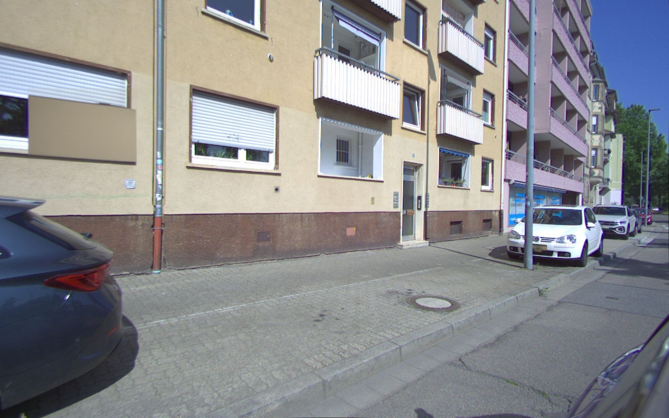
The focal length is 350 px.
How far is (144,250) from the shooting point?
5.84 metres

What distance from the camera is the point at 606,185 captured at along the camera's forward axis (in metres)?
43.4

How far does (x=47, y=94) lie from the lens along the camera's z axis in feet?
16.5

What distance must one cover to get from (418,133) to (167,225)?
27.2ft

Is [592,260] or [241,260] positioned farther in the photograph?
[592,260]

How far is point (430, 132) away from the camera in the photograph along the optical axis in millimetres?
11915

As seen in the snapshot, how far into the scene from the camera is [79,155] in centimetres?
521

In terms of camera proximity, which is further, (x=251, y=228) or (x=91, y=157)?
(x=251, y=228)

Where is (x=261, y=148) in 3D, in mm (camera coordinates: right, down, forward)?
(-1470, -1170, 7453)

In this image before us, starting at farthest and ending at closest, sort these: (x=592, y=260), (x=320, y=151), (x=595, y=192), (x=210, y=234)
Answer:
(x=595, y=192)
(x=592, y=260)
(x=320, y=151)
(x=210, y=234)

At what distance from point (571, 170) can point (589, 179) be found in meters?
8.69

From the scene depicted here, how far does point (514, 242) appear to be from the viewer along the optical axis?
355 inches

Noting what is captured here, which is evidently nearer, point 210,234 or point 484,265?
point 210,234

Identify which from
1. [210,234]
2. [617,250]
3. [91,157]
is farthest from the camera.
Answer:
[617,250]

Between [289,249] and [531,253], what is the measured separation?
561 cm

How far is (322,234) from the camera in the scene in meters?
8.57

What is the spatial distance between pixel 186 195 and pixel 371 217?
17.2 feet

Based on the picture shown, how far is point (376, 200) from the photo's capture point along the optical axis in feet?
32.9

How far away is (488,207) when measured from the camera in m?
15.3

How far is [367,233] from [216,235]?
14.6 ft

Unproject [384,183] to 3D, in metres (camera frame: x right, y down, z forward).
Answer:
(1.61, -0.62, 10.23)

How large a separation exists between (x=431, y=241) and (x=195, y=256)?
320 inches

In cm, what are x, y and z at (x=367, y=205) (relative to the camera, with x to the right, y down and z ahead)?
(106, 1, 974)
